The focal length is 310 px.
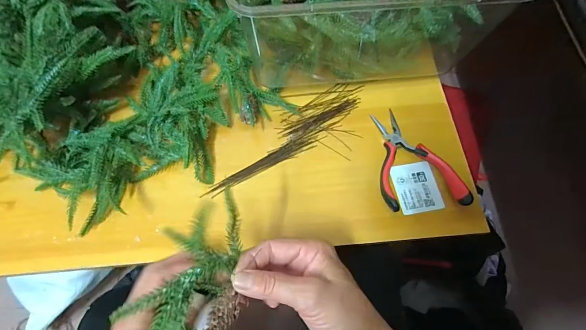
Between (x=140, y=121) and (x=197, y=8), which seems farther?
(x=197, y=8)

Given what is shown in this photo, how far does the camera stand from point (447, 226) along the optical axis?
1.127 feet

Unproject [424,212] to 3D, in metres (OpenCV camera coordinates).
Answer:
(0.147, 0.053, 0.352)

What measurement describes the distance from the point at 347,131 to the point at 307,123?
0.051m

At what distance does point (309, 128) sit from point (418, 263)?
51.1cm

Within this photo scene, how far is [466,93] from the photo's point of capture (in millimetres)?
1153

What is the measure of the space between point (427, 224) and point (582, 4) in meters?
0.238

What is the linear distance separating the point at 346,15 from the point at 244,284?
29.7 centimetres

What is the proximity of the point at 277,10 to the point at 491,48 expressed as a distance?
3.432ft

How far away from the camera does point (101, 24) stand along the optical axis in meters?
0.412

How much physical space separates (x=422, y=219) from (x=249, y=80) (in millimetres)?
267

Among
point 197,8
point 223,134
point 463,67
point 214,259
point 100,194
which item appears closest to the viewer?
point 214,259

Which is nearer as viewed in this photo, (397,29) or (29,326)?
(397,29)

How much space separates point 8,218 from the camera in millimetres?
350

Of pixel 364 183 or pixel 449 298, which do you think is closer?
pixel 364 183

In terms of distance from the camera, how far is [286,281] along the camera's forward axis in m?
0.228

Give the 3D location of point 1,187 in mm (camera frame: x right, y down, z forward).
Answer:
(-341, 27, 365)

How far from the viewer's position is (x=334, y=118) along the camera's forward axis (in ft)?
1.319

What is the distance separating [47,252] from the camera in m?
0.344

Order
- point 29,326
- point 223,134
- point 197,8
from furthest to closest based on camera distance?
point 29,326 > point 197,8 > point 223,134

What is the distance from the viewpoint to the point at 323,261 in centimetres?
24.8

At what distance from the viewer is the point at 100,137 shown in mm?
353

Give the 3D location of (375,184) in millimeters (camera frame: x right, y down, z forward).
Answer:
(96, 22, 364)
